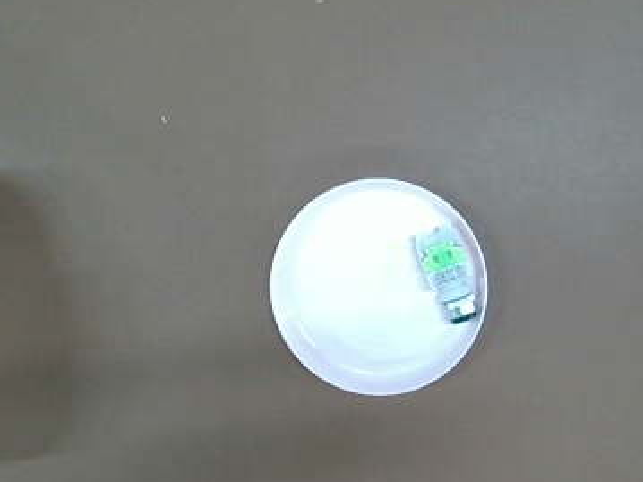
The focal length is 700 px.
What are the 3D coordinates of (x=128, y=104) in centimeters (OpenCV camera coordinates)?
(-16.2, -11.4, 63.5)

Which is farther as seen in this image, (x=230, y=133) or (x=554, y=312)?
(x=230, y=133)

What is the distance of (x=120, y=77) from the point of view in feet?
2.085

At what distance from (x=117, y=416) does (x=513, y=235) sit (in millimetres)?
388

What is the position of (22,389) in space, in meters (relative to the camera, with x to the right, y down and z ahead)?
(-0.267, 0.136, 0.656)

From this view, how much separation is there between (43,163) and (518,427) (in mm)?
475

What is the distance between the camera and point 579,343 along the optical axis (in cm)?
57.5

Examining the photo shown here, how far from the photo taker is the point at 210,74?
623 mm

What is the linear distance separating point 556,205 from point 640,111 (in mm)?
105

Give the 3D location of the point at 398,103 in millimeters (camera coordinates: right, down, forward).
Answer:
(67, -116, 598)

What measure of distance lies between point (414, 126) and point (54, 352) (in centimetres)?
37.7

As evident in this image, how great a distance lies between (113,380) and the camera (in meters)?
0.642

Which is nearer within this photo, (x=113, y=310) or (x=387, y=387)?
(x=387, y=387)

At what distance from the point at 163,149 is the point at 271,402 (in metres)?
0.238

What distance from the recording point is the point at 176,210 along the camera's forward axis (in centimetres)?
63.0

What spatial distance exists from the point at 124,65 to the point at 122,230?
14.0cm

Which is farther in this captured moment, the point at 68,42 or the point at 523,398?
the point at 68,42

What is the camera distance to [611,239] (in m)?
0.570

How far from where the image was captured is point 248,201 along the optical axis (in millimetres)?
620

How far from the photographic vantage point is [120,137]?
0.636m

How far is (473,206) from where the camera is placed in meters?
0.588
